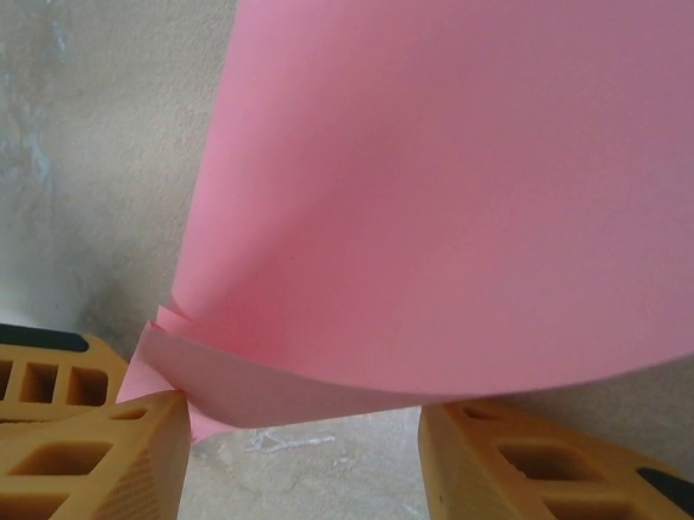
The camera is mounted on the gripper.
The Euclidean distance from the gripper fingertips to the paper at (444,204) is 0.048 meters.
